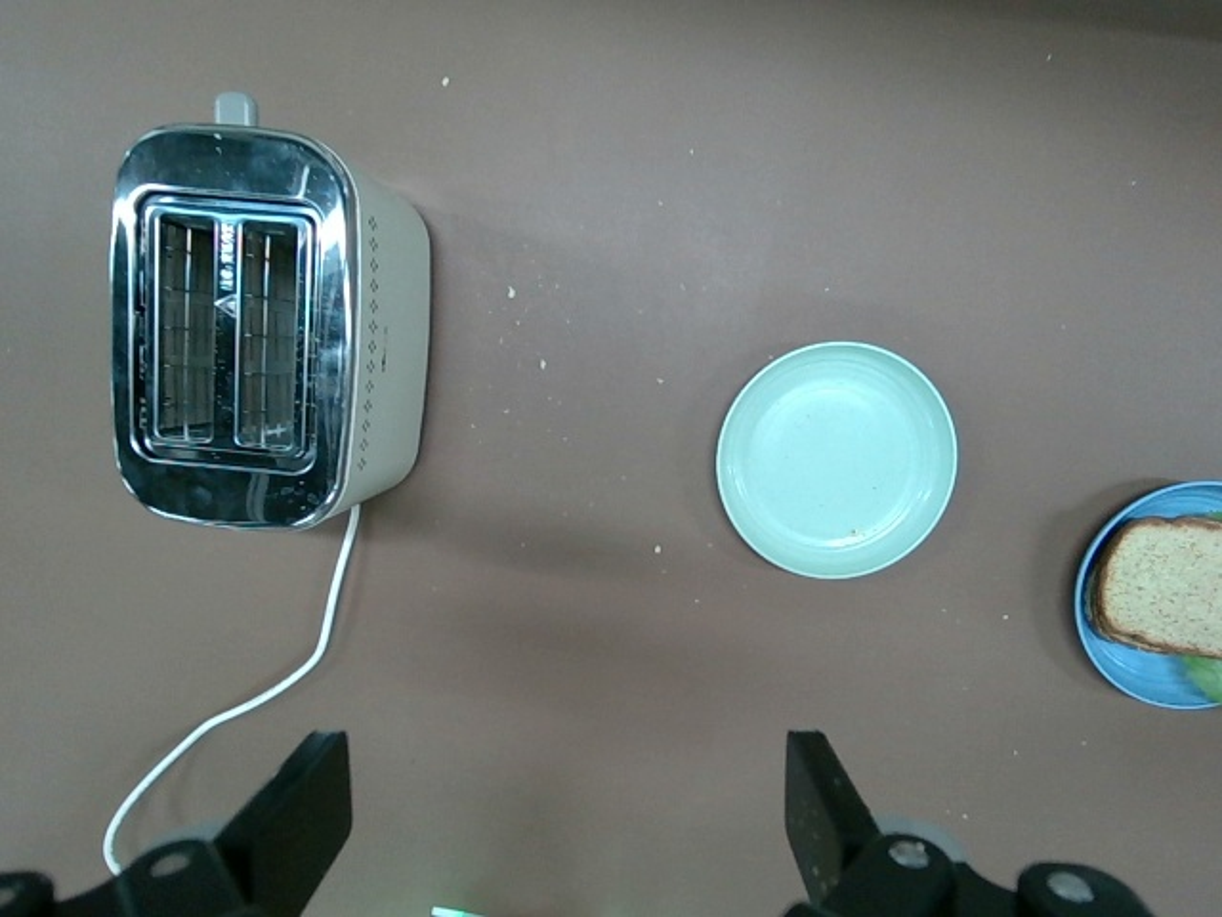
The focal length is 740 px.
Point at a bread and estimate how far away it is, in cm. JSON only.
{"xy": [1156, 600], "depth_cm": 59.5}
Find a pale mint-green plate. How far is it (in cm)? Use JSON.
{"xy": [837, 453], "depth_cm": 62.4}
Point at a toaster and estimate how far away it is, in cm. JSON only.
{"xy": [270, 268], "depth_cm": 46.0}
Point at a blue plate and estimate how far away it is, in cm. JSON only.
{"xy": [1148, 677], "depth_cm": 64.3}
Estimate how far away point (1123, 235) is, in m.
0.597
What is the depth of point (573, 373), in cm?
62.9
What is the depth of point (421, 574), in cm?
66.0
